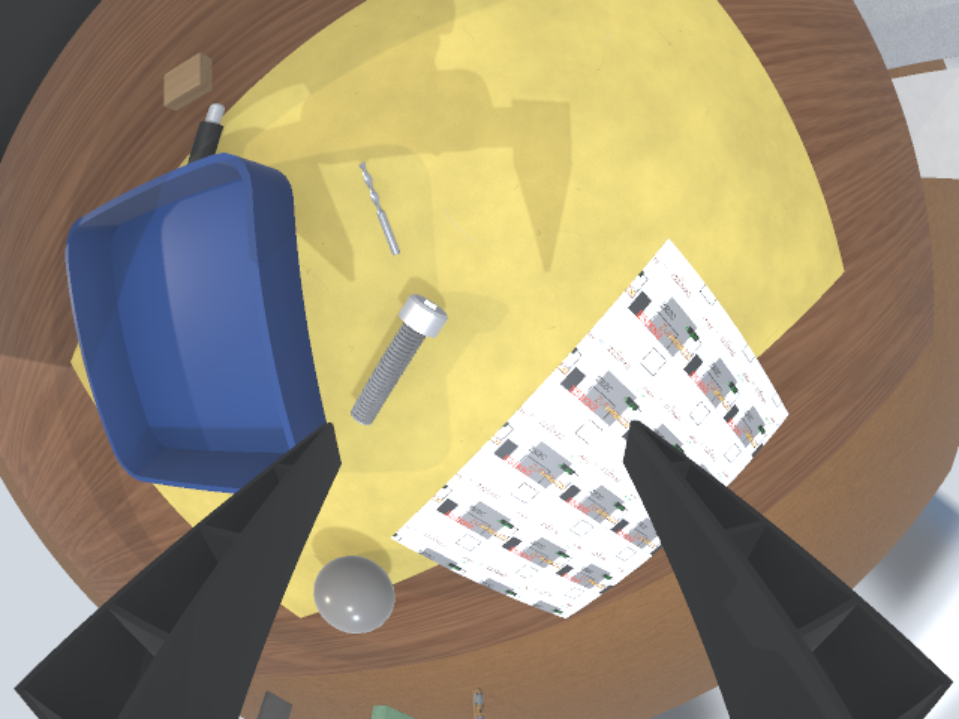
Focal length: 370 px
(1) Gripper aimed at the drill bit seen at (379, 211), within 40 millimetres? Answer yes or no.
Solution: no
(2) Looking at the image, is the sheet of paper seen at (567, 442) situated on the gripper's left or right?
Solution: right
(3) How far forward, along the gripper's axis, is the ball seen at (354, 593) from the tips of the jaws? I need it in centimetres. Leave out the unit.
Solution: 4.7
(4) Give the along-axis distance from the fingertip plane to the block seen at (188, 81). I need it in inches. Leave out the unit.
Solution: 3.7
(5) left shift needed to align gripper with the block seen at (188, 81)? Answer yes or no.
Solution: yes
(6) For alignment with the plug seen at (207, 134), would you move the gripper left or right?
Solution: left
